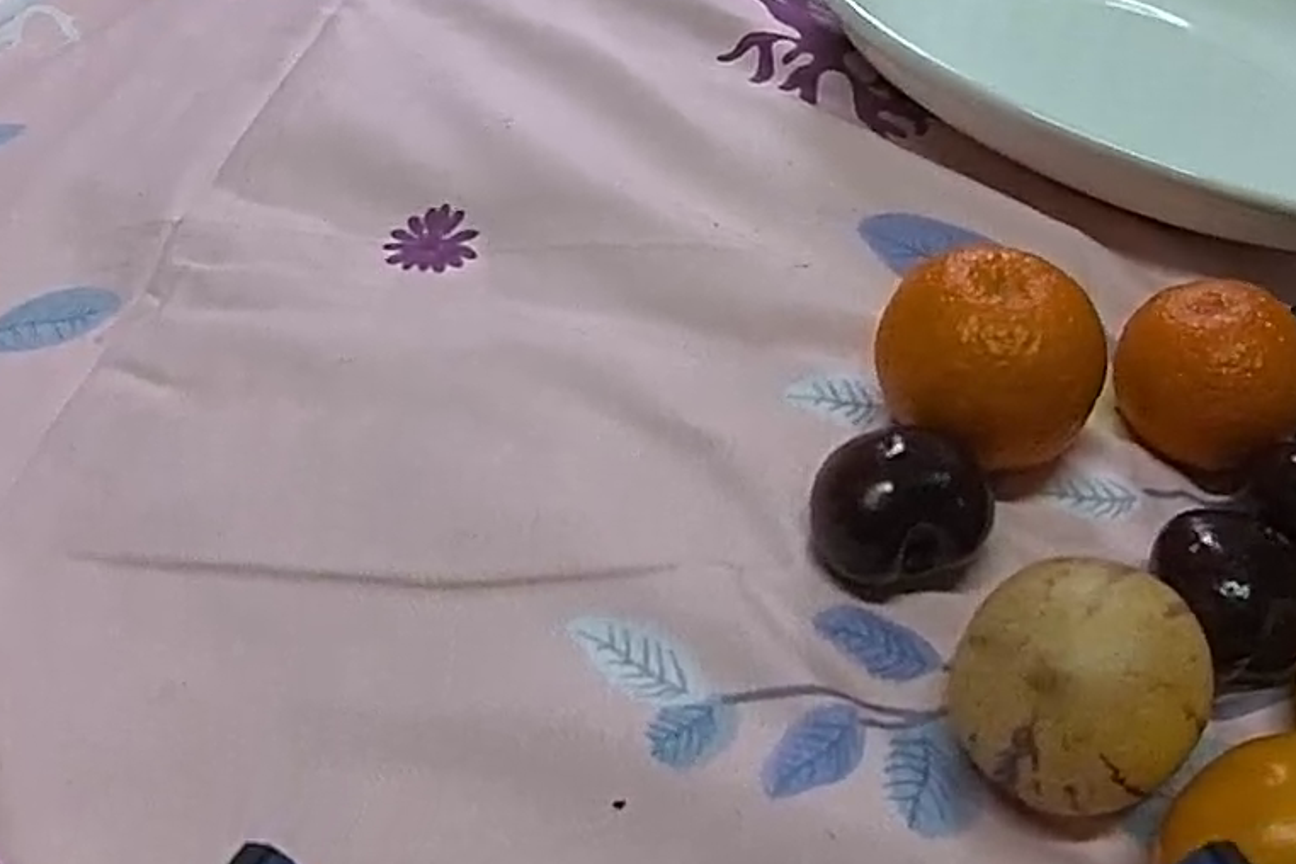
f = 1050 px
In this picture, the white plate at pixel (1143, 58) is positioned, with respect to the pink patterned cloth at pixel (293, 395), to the right.
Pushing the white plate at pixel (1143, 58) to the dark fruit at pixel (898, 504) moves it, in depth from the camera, closer
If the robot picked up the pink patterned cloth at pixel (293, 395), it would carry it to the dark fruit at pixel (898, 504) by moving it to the right in the frame.
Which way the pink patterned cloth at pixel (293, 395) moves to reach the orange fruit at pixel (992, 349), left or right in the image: right.
